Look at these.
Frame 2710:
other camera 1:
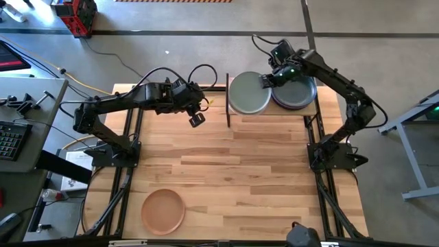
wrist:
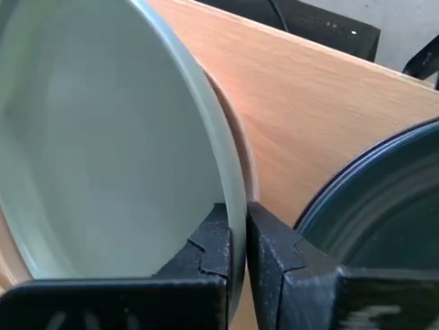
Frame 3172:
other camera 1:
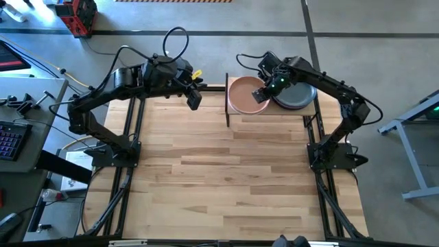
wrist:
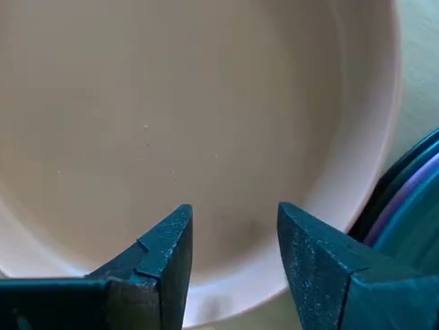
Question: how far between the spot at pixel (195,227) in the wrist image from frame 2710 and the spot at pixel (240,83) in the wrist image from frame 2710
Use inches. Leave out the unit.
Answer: 3.6

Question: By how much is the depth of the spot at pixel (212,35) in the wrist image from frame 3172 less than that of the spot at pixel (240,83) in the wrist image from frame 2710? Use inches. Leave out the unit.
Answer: 1.9

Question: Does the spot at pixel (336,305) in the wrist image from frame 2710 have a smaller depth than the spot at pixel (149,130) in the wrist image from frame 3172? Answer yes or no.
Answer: Yes.

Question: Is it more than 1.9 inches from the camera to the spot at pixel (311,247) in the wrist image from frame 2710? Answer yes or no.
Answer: Yes.

